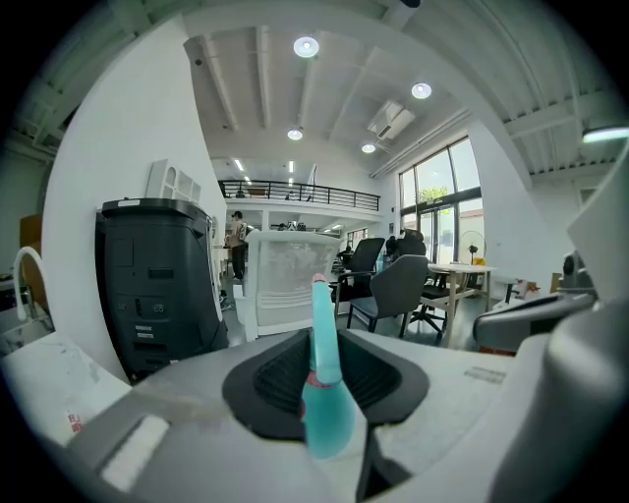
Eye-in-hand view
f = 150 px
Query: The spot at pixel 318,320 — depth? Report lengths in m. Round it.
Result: 0.1
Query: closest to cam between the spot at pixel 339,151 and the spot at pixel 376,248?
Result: spot at pixel 376,248
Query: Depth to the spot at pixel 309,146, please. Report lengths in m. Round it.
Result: 5.0
